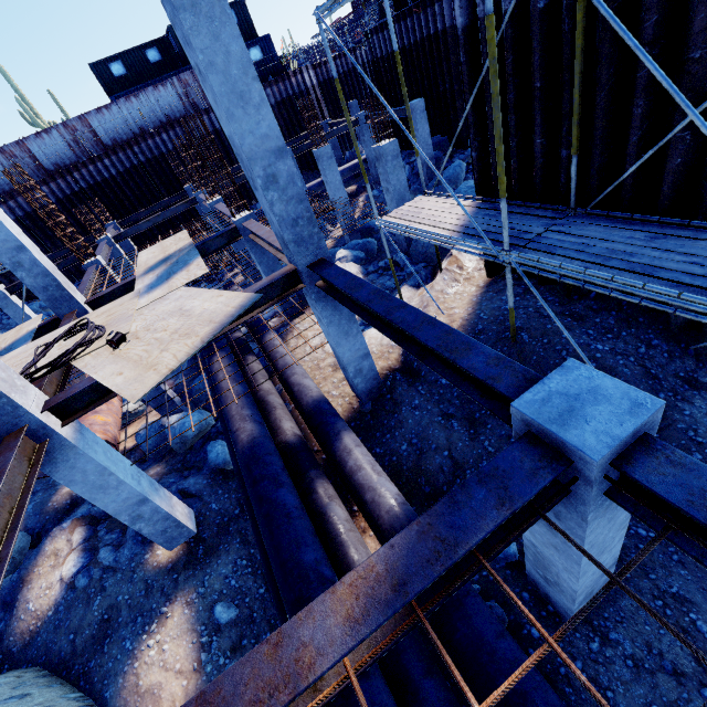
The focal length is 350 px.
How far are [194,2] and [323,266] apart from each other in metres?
3.36

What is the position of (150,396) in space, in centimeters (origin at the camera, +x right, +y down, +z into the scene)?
(-616, 129, 1074)

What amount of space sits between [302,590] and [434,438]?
371cm

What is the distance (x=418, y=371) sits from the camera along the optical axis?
8055 millimetres

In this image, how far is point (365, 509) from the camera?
5383mm

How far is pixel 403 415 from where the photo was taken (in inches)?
296

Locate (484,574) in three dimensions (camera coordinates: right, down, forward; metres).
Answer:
(1.83, 3.10, 4.95)

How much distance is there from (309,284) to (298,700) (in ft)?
17.2

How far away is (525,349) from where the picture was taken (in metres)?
6.58

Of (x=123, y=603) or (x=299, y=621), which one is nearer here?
(x=299, y=621)

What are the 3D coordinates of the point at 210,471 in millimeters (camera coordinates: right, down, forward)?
(-3835, 3154, 9477)

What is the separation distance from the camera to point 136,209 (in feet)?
80.7

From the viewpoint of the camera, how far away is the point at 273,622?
21.5ft

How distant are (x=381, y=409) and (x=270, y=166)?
205 inches

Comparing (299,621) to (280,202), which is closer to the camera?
(299,621)

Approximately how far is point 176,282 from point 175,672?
283 inches

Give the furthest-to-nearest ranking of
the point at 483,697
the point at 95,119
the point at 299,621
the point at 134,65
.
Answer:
the point at 134,65, the point at 95,119, the point at 483,697, the point at 299,621

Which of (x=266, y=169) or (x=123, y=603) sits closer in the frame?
(x=266, y=169)

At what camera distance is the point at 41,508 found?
944cm

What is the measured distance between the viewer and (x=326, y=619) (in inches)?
78.3

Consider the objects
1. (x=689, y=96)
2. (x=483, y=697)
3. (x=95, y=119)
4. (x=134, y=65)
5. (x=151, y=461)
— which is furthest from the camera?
(x=134, y=65)

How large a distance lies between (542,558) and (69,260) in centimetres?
2106

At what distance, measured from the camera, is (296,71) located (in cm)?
2545
